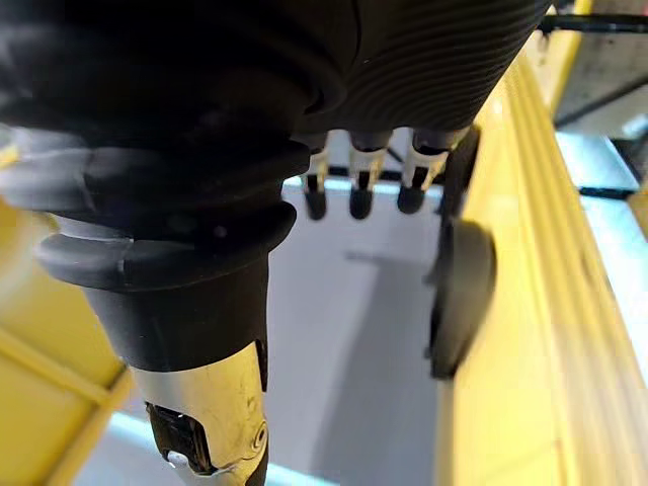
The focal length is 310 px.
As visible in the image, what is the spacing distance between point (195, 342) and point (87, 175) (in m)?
0.05

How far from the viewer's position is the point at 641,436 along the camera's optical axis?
169mm

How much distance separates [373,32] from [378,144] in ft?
0.36

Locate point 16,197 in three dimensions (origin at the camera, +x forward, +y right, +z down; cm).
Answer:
(5.4, -5.4, -1.0)

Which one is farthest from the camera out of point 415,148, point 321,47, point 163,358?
point 415,148

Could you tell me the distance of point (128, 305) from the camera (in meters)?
0.07

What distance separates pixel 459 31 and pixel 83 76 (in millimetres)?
72

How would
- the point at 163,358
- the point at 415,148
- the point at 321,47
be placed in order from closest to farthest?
1. the point at 321,47
2. the point at 163,358
3. the point at 415,148

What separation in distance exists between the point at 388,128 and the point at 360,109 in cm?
1.7

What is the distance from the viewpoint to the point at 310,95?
0.07 meters

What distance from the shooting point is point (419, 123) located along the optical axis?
4.10 inches

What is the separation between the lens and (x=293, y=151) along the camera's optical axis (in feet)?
0.24

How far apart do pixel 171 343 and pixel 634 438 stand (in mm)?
249

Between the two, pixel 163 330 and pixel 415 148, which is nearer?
pixel 163 330

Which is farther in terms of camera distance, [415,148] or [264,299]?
[415,148]

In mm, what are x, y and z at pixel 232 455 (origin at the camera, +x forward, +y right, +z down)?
(117, -33, 76)

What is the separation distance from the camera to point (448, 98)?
0.10 meters

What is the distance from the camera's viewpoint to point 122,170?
53mm

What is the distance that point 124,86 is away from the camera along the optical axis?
0.150 feet

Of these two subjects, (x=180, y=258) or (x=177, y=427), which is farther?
(x=177, y=427)

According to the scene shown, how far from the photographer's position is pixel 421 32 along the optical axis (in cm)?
6.5

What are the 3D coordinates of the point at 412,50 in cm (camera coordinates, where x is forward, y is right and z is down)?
(7.0, 2.1, -4.7)
